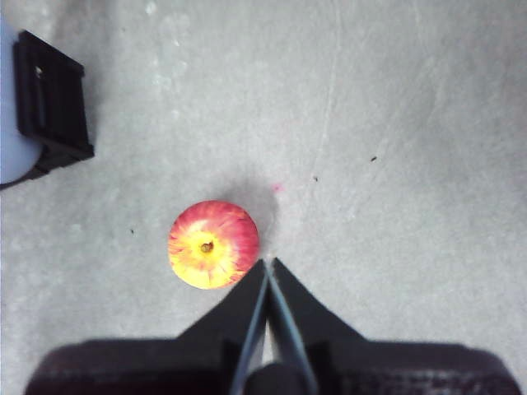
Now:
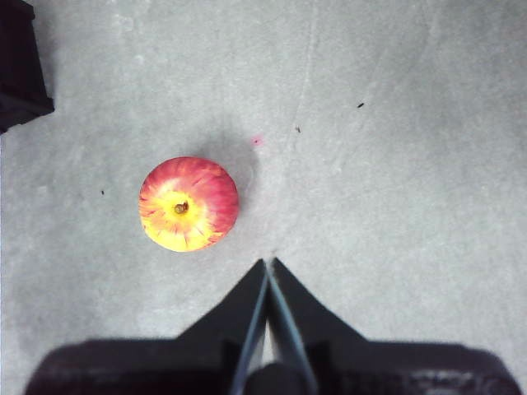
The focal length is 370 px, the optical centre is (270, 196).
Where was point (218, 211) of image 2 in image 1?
[241, 251]
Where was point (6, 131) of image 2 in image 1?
[48, 173]
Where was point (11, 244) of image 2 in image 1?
[42, 278]
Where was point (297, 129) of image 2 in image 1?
[315, 178]
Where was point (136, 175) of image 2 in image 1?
[164, 216]
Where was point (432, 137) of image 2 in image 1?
[440, 190]
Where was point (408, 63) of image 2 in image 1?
[416, 123]
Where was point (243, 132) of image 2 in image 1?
[265, 179]
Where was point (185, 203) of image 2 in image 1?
[211, 243]
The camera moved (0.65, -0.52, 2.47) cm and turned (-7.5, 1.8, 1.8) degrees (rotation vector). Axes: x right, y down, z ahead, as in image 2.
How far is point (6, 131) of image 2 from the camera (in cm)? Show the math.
Same point in image 1: (48, 173)
Lens distortion: small
Corrected for the turn = (48, 173) rotated by (7.5, -1.8, -1.8) degrees = (27, 130)
Shift in x = 27 - 6 = 21 px
Pixels from centre = 27 - 270 = -243 px
Depth = (focal length * move right - pixels from centre * move ahead) / shift = (370 * 0.65 - (-243) * 2.47) / 21 = (240.5 - (-600.21)) / 21 = 840.71 / 21 = 40.0 cm
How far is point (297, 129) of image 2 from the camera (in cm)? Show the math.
Same point in image 1: (315, 178)
Lens distortion: small
Corrected for the turn = (315, 178) rotated by (7.5, -1.8, -1.8) degrees = (302, 128)
Shift in x = 302 - 297 = 5 px, too small to triangulate
Depth ≈ 31.4 cm
